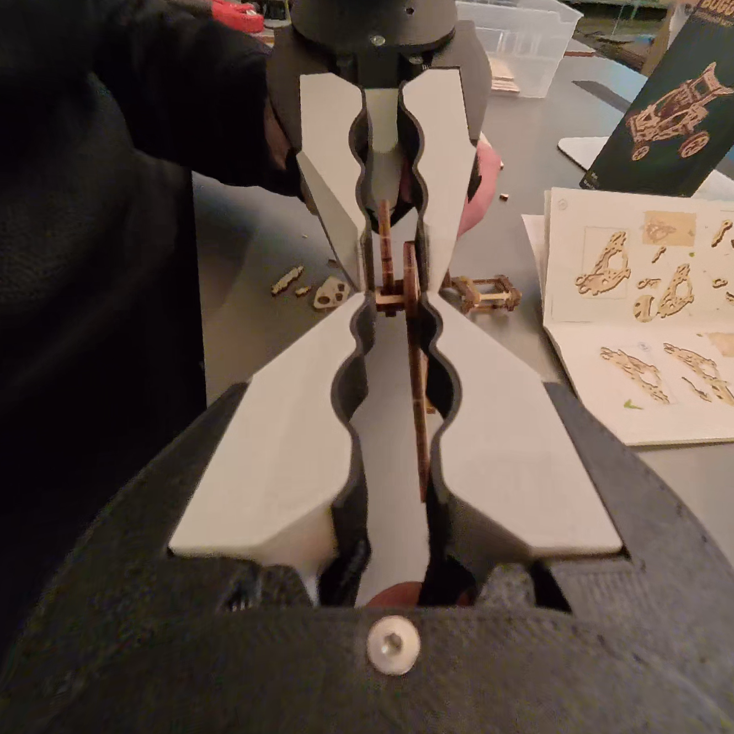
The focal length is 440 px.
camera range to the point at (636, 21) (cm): 420
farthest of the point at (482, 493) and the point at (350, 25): point at (350, 25)
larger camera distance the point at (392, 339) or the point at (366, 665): point at (392, 339)
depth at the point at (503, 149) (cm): 47
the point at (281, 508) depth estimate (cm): 7
